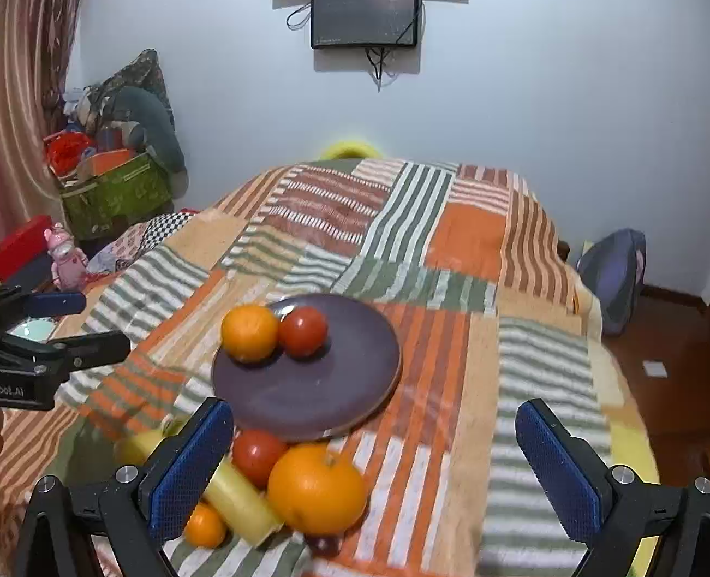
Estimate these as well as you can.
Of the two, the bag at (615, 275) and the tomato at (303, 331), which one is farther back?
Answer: the bag
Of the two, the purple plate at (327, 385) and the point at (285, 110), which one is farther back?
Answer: the point at (285, 110)
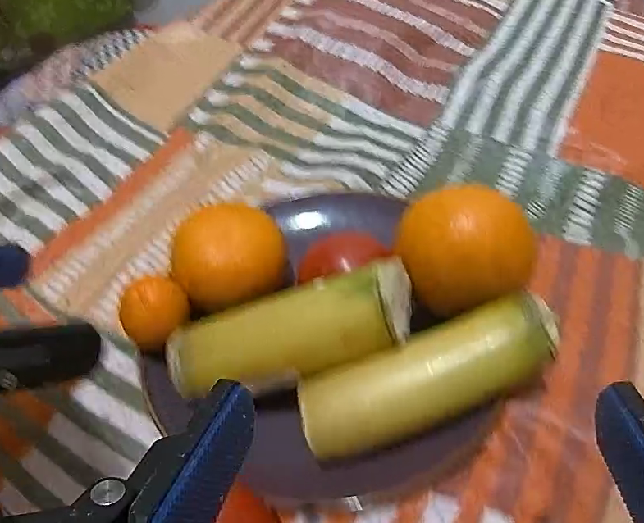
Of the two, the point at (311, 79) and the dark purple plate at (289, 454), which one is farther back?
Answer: the point at (311, 79)
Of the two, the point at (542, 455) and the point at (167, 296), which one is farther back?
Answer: the point at (167, 296)
